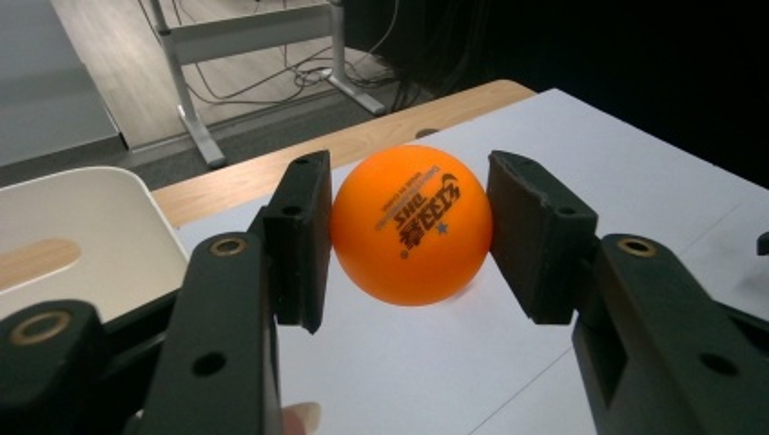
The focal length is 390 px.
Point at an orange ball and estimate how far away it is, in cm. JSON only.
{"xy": [412, 209], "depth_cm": 10.0}
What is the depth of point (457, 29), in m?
1.666
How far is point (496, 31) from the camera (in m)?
1.532
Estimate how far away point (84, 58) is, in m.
2.266
